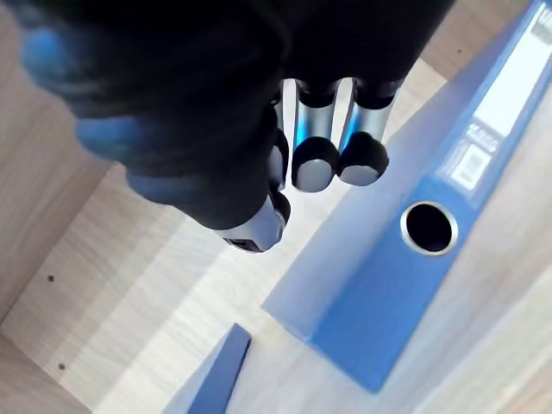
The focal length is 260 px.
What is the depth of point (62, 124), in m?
0.30
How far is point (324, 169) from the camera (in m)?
0.11
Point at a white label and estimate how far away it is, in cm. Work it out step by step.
Location: (468, 172)
Opposite edges: (460, 160), (482, 174)
Apparent size = sqrt((482 - 460)^2 + (174 - 160)^2) = 26 px
True size: about 1.4 cm
Depth = focal length * true size / apparent size = 260 * 1.4 / 26 = 14.0 cm
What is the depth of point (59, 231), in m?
0.41
